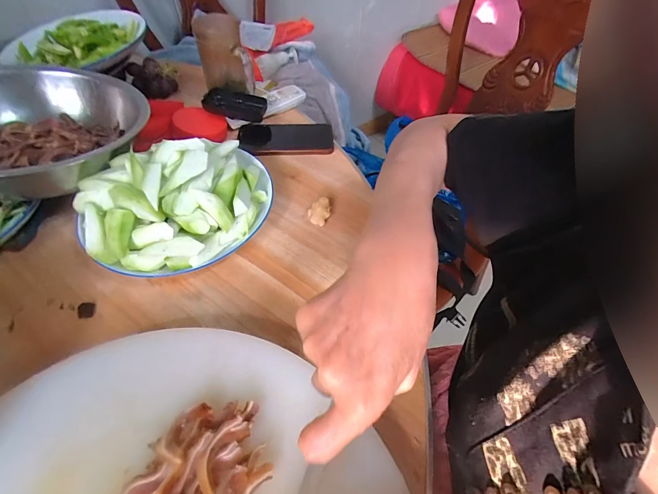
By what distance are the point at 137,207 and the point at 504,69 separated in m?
0.79

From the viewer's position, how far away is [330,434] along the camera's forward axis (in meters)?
0.19

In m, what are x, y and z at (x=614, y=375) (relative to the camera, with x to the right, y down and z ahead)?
(0.154, 0.069, 0.177)

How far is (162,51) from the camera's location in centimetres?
85.6

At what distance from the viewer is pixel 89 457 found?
0.26m

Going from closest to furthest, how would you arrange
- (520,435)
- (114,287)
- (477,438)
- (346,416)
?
(346,416) → (520,435) → (477,438) → (114,287)

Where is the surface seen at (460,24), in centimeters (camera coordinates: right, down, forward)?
(30.5, -51.5, 76.3)

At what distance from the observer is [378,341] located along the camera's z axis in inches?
7.71

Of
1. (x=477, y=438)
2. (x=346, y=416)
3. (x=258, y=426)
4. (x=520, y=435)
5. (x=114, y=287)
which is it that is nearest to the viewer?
(x=346, y=416)

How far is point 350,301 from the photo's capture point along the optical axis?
0.21m

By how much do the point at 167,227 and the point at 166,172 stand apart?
0.07m

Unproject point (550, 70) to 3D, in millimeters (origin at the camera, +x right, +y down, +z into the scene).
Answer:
(469, -372, 695)

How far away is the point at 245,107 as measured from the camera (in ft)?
1.92

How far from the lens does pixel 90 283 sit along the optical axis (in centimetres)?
39.5

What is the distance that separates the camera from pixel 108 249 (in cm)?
36.6

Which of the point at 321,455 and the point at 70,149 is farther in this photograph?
the point at 70,149

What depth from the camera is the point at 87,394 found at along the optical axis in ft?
0.94

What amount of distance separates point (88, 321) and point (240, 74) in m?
0.45

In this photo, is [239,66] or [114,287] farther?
[239,66]

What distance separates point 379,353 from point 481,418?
116 mm

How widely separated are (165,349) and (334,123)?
803mm

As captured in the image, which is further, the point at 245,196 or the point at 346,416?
the point at 245,196

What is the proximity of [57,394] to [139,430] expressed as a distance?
0.260 ft
